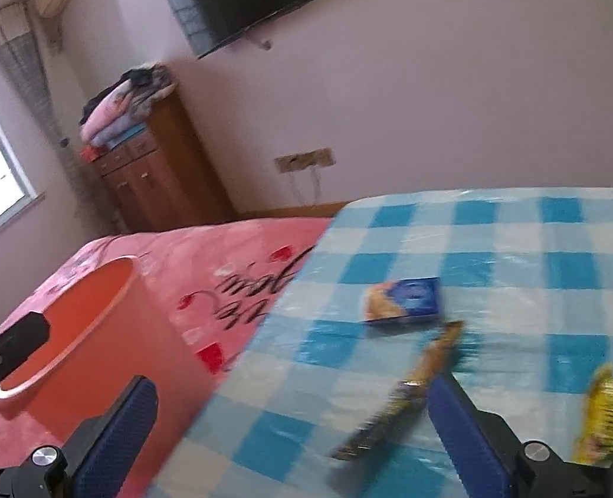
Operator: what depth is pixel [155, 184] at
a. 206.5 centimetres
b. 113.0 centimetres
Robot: a. 206.5 centimetres
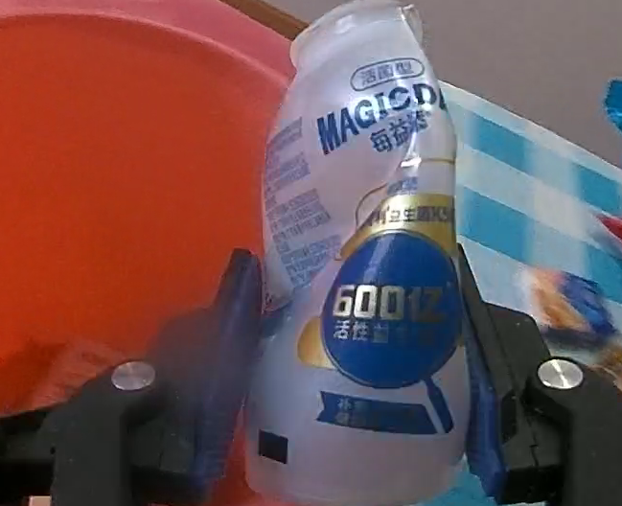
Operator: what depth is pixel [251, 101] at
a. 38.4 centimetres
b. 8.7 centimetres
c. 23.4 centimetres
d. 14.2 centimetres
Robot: c. 23.4 centimetres
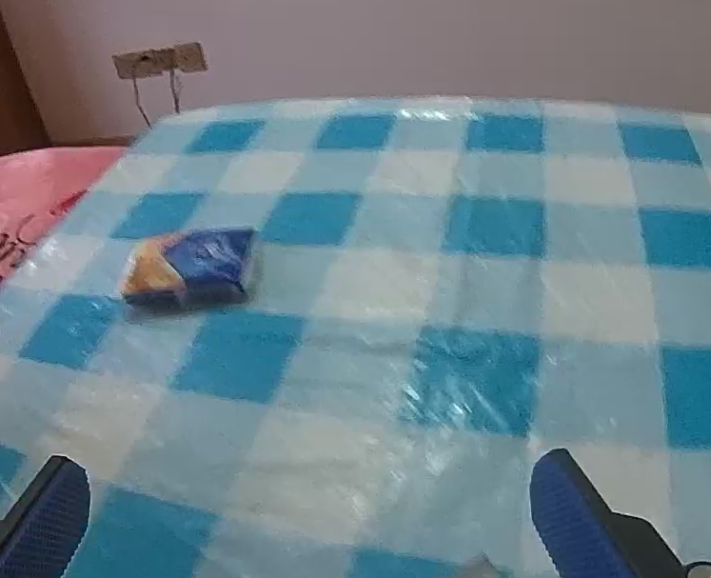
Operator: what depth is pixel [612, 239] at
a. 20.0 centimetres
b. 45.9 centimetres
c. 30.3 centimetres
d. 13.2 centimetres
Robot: c. 30.3 centimetres
